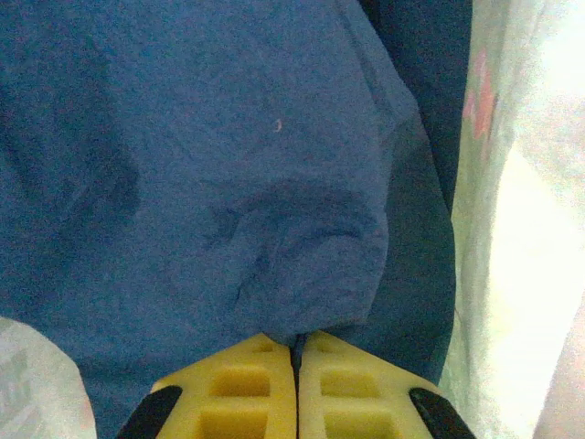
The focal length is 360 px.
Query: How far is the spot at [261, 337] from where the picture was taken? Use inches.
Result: 3.4 in
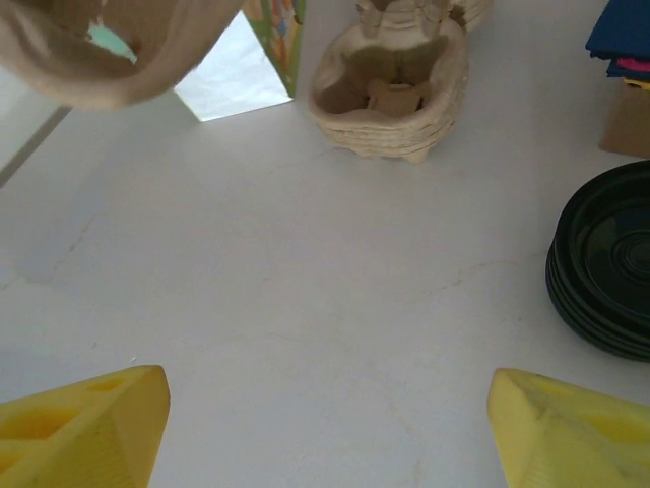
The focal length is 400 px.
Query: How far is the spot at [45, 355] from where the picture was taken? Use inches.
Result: 14.3 in
